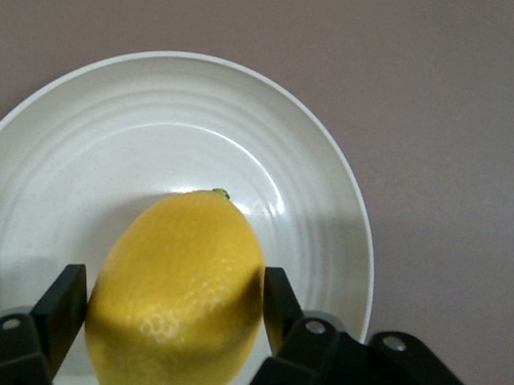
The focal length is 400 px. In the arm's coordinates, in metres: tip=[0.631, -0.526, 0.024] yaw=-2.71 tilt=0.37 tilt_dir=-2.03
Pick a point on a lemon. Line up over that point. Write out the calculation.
Lemon: at (174, 307)
Spot straight below the gripper: (174, 293)
Gap right in the image ≈ -0.008 m
Gap up in the image ≈ 0.005 m, ignoring height (the point only appears below the landing spot because of the viewpoint)
Image right, in the arm's axes = (cos(yaw), sin(yaw)) = (cos(-2.71), sin(-2.71)) = (-0.908, -0.418)
Image up, in the arm's axes = (-sin(yaw), cos(yaw)) = (0.418, -0.908)
Move = gap right · image right + gap up · image up = -0.008 · (-0.908, -0.418) + 0.005 · (0.418, -0.908) = (0.009, -0.001) m
Target = tip + move = (0.631, -0.526) + (0.009, -0.001) = (0.640, -0.527) m
Distance to move = √(0.009² + (-0.001)²) = 0.009 m
Already lined up (within 0.02 m)? 0.009 < 0.02, so yes
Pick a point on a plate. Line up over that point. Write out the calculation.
Plate: at (131, 129)
Spot straight below the gripper: (174, 293)
Gap right in the image ≈ -0.015 m
Gap up in the image ≈ 0.072 m
Image right, in the arm's axes = (cos(yaw), sin(yaw)) = (cos(-2.71), sin(-2.71)) = (-0.908, -0.418)
Image up, in the arm's axes = (-sin(yaw), cos(yaw)) = (0.418, -0.908)
Move = gap right · image right + gap up · image up = -0.015 · (-0.908, -0.418) + 0.072 · (0.418, -0.908) = (0.044, -0.059) m
Target = tip + move = (0.631, -0.526) + (0.044, -0.059) = (0.675, -0.585) m
Distance to move = √(0.044² + (-0.059)²) = 0.074 m
Already lined up (within 0.02 m)? 0.074 ≥ 0.02, so no
